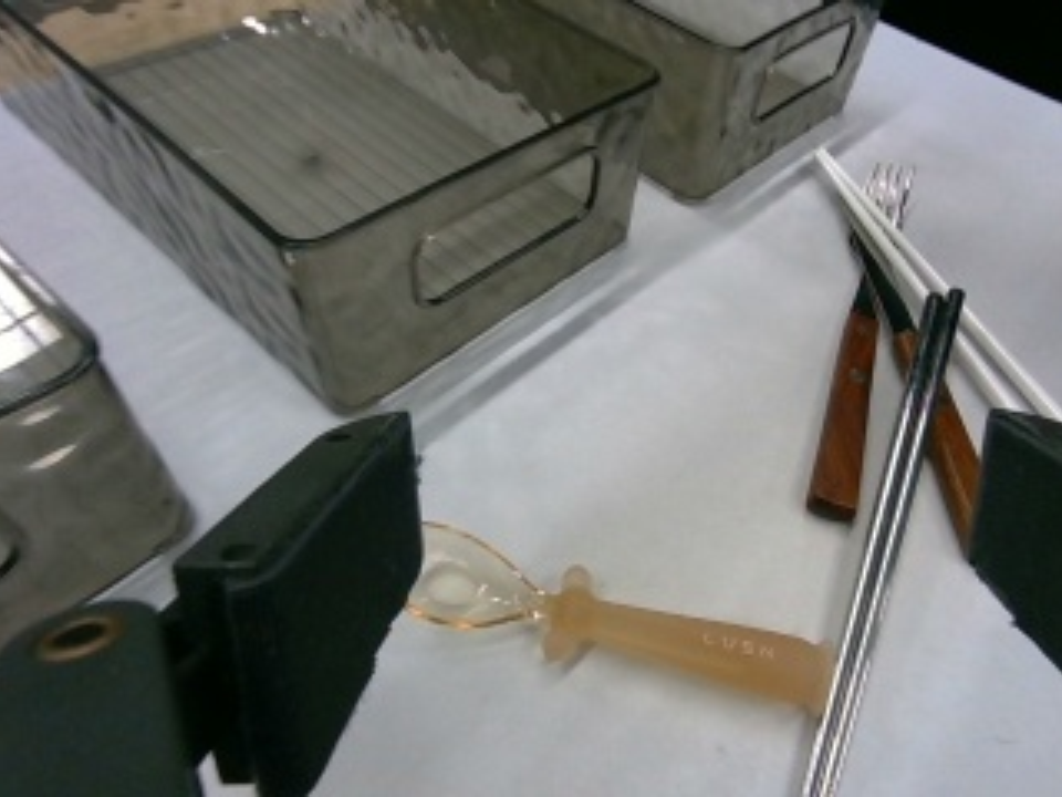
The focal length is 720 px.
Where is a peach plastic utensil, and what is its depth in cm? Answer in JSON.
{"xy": [472, 592], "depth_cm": 21.1}
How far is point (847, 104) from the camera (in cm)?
42.5
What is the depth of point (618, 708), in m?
0.198
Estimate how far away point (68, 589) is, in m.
0.185
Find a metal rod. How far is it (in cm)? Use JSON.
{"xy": [930, 366], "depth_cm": 27.5}
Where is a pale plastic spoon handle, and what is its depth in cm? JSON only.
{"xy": [755, 659], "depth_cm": 19.5}
